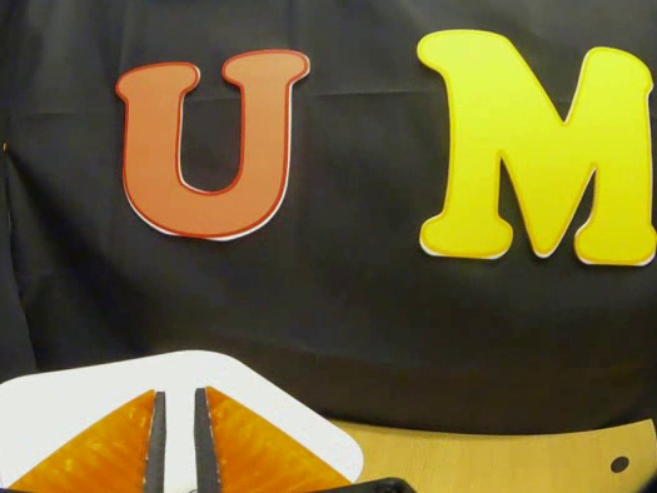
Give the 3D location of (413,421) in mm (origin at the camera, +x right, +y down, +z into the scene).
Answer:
(142, 276, 524)

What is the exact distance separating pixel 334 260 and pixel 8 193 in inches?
23.74

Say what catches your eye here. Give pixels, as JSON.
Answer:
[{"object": "garbage bin", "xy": [39, 412]}]

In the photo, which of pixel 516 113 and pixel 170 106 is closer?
pixel 516 113

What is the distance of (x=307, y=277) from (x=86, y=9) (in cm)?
65.2

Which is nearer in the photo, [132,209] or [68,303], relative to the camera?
[132,209]

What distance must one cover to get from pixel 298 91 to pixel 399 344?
379 mm

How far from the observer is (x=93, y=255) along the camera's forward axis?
0.562 m

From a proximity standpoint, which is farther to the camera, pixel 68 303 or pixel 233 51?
pixel 68 303

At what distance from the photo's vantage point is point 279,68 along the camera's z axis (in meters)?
0.476

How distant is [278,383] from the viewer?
0.547 m

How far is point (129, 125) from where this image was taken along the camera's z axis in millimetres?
526

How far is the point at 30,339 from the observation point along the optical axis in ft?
2.060

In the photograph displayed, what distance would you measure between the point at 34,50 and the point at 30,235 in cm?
41.0

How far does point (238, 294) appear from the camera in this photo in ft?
1.730

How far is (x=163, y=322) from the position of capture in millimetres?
568

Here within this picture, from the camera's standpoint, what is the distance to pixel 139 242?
21.34 inches

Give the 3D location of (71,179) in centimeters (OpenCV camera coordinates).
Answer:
(-40.4, -12.4, 53.7)
